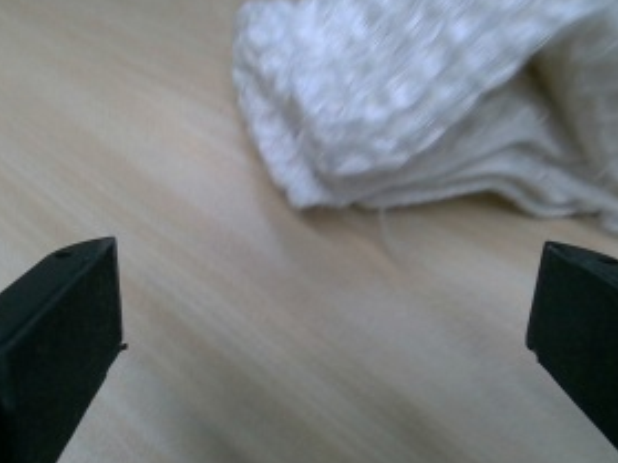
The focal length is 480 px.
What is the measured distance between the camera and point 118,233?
14.3 cm

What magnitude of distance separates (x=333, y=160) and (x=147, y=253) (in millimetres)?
64

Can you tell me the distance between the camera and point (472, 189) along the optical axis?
0.461ft

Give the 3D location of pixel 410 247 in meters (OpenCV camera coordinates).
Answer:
(0.031, 0.005, 0.150)

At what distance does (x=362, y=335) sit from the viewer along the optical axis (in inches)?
5.28

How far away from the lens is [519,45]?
0.361 ft

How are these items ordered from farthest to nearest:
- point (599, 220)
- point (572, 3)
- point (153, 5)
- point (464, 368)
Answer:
point (153, 5) > point (599, 220) > point (464, 368) > point (572, 3)

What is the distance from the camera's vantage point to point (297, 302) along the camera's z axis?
13.7cm

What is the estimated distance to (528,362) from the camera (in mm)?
135

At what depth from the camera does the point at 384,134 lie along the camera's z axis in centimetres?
11.4

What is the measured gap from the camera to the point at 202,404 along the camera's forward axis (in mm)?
121

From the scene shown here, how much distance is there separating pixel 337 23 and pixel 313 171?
0.044 m

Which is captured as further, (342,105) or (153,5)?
(153,5)

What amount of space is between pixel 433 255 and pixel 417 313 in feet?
0.065

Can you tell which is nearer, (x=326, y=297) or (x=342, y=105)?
(x=342, y=105)

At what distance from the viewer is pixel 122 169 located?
155mm

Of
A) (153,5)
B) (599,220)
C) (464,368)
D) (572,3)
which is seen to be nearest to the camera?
(572,3)

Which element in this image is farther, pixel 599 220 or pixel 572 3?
pixel 599 220

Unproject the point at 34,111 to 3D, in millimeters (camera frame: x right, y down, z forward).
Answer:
(-98, -43, 164)

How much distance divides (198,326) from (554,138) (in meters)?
0.117

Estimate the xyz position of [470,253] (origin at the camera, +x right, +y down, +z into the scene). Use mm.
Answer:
(49, 7, 150)

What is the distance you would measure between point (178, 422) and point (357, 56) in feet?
0.343

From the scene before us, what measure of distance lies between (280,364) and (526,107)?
3.88 inches
